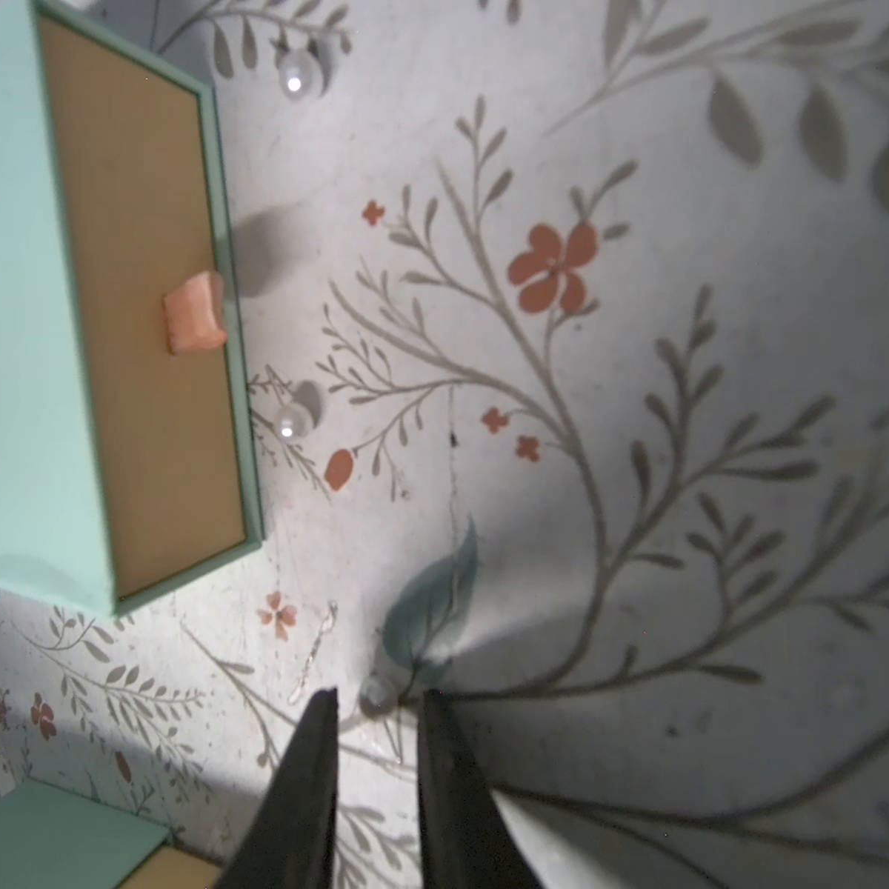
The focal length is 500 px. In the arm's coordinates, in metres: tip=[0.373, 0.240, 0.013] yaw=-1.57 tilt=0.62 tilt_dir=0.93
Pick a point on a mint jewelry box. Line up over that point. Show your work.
Mint jewelry box: pixel (31, 190)
Going straight down, the gripper lands at: (398, 707)
Gap right in the image ≈ -0.044 m
Gap up in the image ≈ 0.087 m
Image right, in the arm's axes = (cos(yaw), sin(yaw)) = (cos(-1.57), sin(-1.57)) = (0.001, -1.000)
Image up, in the arm's axes = (-sin(yaw), cos(yaw)) = (1.000, 0.001)
Move = gap right × image right + gap up × image up = -0.044 × (0.001, -1.000) + 0.087 × (1.000, 0.001) = (0.087, 0.044) m
Goal = tip + move = (0.373, 0.240) + (0.087, 0.044) = (0.460, 0.284) m
Length of the move = √(0.087² + 0.044²) = 0.097 m
Lined up before the move (within 0.02 m)? 0.097 ≥ 0.02, so no
